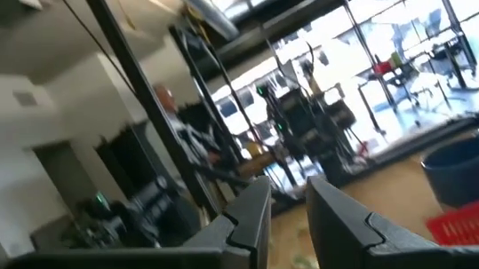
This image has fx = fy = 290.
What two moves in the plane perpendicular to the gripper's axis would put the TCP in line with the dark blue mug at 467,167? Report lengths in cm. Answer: 25.3cm right and 10.8cm down.
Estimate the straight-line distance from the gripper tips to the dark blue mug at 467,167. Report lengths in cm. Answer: About 37.0cm.
